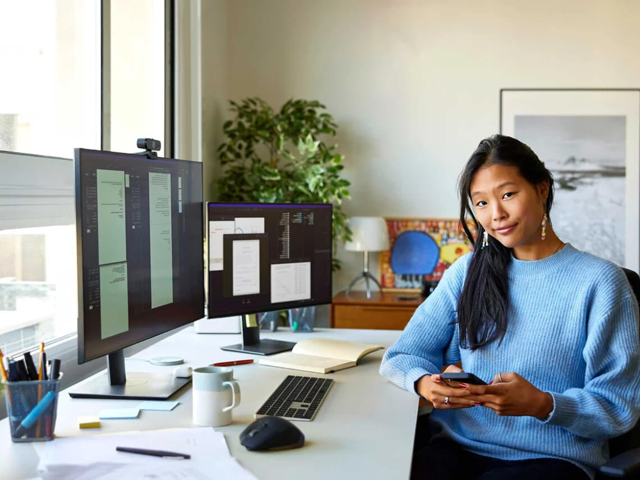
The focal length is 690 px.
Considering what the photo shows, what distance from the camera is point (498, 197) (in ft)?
5.30

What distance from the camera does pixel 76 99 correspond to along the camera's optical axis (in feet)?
7.53

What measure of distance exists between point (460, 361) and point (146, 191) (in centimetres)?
91

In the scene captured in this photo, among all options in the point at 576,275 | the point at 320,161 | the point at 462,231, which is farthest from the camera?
the point at 320,161

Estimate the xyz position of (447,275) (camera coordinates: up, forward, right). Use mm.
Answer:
(-93, 1801, 334)

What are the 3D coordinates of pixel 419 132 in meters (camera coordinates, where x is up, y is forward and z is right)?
(0.59, 3.81, 0.55)

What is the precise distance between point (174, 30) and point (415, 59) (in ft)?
4.61

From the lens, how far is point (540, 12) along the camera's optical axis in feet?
12.1

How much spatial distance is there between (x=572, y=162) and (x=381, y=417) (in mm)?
2655

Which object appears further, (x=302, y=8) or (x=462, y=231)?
(x=302, y=8)

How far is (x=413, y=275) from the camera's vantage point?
3813mm

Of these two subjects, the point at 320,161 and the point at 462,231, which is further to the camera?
the point at 320,161

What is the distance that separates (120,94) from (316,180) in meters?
1.10

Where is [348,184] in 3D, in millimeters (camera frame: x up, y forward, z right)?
(280, 3494, 147)

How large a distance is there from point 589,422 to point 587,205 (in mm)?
2427

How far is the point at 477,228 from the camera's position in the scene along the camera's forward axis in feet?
5.82

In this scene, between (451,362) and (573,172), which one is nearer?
(451,362)

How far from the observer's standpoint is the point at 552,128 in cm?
367

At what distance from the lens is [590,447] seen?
1.50 meters

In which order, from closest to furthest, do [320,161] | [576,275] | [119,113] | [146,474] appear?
[146,474]
[576,275]
[119,113]
[320,161]

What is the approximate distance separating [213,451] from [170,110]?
2137 millimetres

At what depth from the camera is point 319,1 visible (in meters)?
3.84

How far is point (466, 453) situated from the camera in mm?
1599
